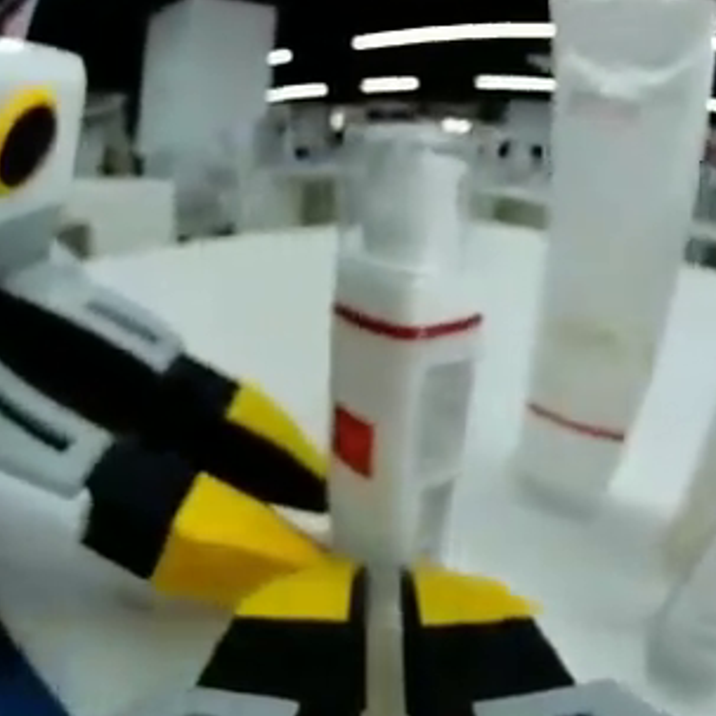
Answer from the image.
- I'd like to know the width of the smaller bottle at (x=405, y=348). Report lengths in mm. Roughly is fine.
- 30 mm
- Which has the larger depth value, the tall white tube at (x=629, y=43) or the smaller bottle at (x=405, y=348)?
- the tall white tube
